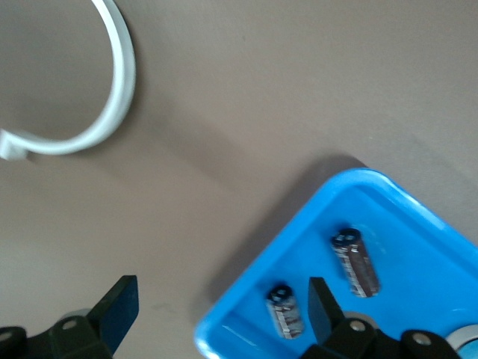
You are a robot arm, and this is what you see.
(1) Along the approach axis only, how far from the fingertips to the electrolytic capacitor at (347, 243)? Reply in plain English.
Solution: Around 9.6 cm forward.
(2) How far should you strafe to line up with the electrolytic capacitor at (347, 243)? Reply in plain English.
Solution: 10.6 cm right, approximately.
